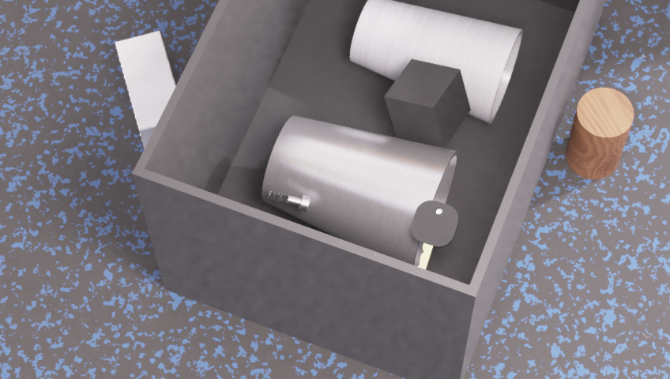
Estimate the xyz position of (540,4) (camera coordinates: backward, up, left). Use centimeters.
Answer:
(-110.8, 13.0, -14.5)

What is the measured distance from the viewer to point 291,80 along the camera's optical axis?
3.554ft

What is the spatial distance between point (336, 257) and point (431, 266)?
175 millimetres

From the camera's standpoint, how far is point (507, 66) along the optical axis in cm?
107.3

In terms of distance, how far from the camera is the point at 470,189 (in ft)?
3.431

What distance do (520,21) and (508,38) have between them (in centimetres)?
8.4

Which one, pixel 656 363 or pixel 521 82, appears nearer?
pixel 656 363

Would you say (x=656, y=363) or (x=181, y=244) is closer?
(x=181, y=244)

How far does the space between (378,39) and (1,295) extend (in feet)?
0.972

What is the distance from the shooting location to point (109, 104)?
1080mm

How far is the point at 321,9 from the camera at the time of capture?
43.61 inches

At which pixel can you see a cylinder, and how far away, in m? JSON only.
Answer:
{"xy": [599, 133], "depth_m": 0.998}

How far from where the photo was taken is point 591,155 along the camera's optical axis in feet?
3.351

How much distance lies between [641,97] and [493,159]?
0.114 m

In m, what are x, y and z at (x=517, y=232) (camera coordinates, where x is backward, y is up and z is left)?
(-1.013, -0.028, -0.117)

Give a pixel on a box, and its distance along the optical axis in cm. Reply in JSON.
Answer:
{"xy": [146, 79], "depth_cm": 104.9}

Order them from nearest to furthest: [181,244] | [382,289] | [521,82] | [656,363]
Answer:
[382,289]
[181,244]
[656,363]
[521,82]

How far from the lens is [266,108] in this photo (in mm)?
1074

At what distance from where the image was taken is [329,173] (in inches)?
38.22
